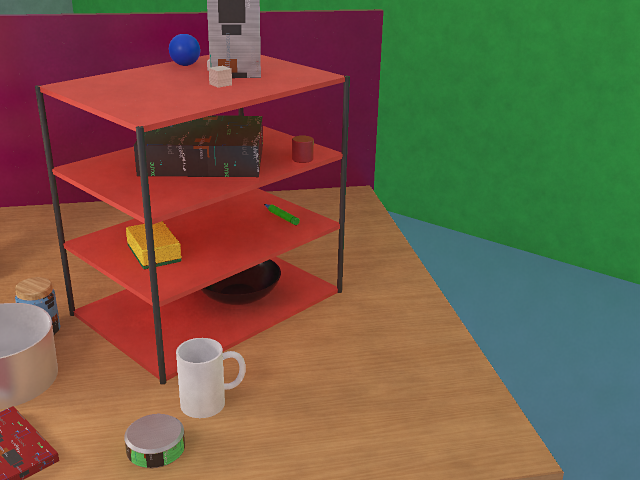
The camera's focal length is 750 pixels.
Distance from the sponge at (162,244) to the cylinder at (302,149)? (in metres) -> Roughly 0.30 m in a straight line.
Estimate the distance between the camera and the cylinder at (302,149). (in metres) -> That's 1.33 m.
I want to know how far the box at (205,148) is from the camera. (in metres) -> The camera is 1.25 m from the box at (205,148).
